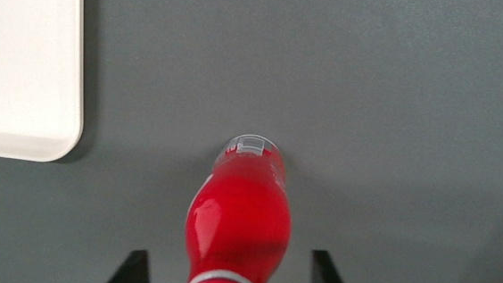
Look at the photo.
**Question:** The pale pinkish-beige tray near (11, 46) — left of the gripper or not? (Y/N)
**Answer:** Y

**Question:** What is the forward (approach-axis) distance from the jaw tips to the pale pinkish-beige tray near (11, 46)? In centimetres, please. Round it.
**Answer:** roughly 12 centimeters

**Question:** Compute the distance from the fingertips to the bottle near (235, 237). In centimetres, please. Round it.
**Answer:** roughly 2 centimeters

